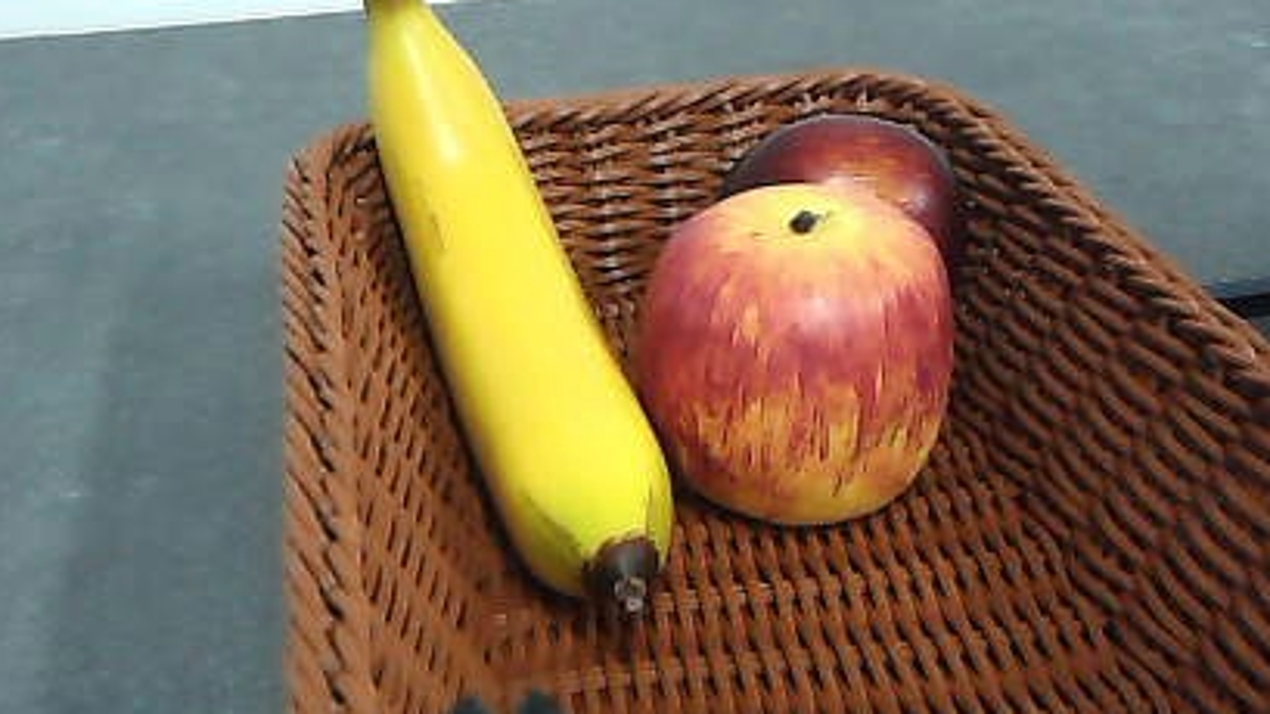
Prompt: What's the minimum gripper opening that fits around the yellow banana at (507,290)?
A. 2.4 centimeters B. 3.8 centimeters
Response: B

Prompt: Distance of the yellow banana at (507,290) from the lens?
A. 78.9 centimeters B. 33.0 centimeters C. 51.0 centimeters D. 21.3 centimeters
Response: B

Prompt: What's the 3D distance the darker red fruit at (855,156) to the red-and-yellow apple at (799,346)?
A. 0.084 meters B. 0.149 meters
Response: A

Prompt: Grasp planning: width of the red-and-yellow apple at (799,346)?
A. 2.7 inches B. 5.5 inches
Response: A

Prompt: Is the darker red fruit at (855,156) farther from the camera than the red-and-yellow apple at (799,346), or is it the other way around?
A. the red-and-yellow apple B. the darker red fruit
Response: B

